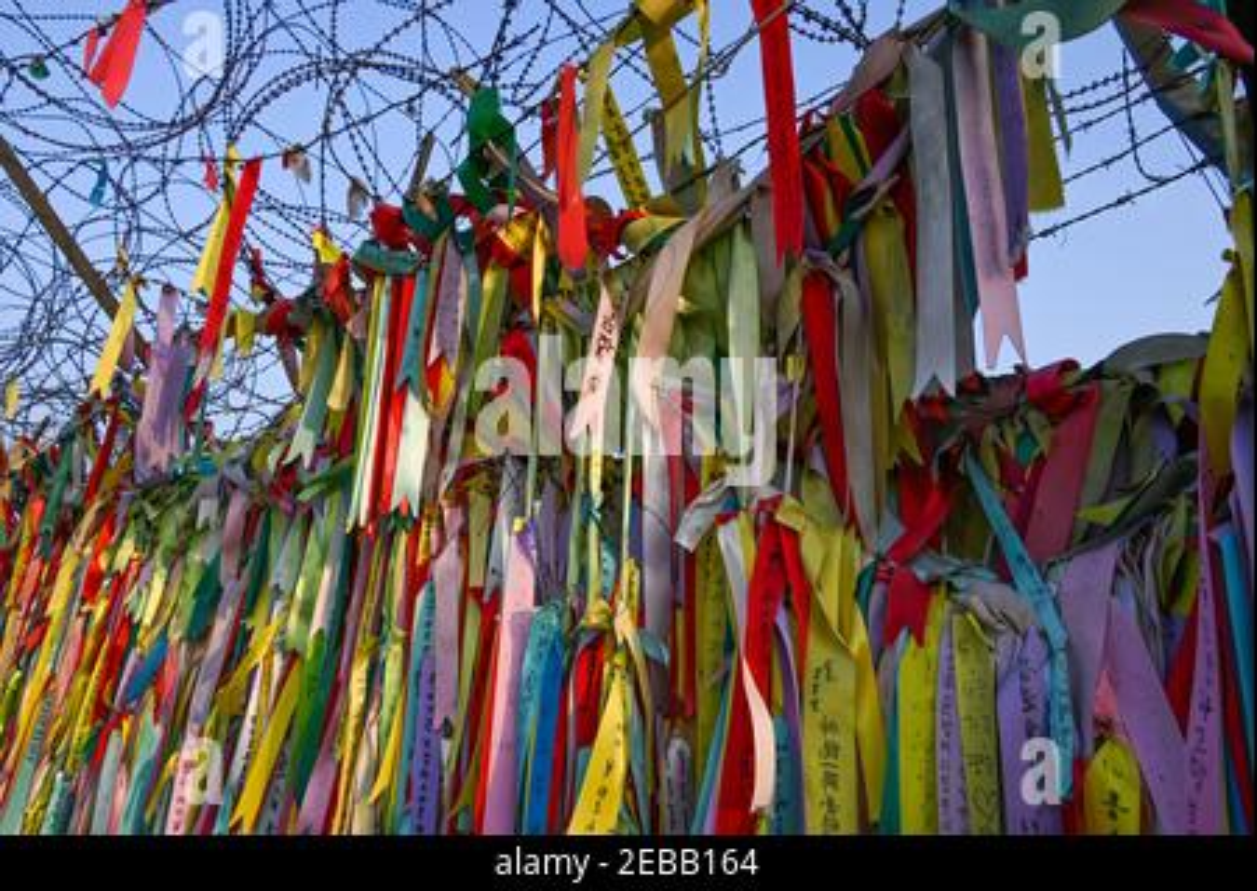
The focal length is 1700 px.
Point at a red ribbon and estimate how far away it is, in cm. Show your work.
Pixel: (571, 177)
Edges: (565, 65), (574, 266)
Size in the image = sqrt((574 - 565)^2 + (266 - 65)^2) = 201 px
Physical size: about 30.0 cm
Distance = focal length * physical size / size in the image = 1700 * 30.0 / 201 = 253.7 cm
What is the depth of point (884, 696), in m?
2.182
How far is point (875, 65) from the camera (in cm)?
231.0
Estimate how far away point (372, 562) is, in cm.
283.6
